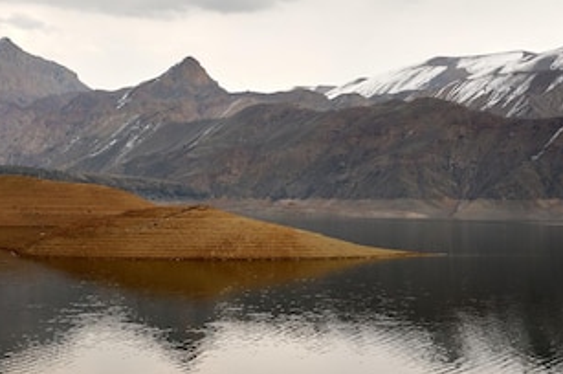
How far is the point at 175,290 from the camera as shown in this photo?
2925 inches

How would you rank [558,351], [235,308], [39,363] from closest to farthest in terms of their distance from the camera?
[39,363] → [558,351] → [235,308]

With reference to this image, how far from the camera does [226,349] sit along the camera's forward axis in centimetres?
5029

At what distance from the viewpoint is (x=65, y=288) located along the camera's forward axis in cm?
7236

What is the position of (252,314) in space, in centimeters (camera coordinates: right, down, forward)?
(-215, 910, 6307)

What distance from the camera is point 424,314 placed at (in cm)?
6639

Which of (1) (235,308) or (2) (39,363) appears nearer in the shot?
(2) (39,363)

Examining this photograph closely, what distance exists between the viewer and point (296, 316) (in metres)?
62.8

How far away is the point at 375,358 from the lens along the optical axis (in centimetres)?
4969

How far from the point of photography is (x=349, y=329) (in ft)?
192

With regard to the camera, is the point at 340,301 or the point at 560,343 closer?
the point at 560,343

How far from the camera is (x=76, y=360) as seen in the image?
4481cm

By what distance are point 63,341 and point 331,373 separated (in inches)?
606

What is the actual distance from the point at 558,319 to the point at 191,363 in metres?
31.6

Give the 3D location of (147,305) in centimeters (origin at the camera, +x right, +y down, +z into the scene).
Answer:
(-1003, 886, 6534)

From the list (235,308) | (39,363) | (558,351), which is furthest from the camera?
(235,308)

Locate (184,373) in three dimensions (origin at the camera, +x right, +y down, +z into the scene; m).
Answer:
(-4.83, 9.20, 43.47)

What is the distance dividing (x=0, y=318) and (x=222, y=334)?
580 inches

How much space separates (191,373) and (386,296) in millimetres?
35359

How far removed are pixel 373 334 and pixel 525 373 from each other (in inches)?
462

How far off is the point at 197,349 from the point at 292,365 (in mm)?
6034

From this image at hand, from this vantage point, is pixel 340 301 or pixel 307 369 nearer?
pixel 307 369

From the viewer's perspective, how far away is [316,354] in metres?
50.0
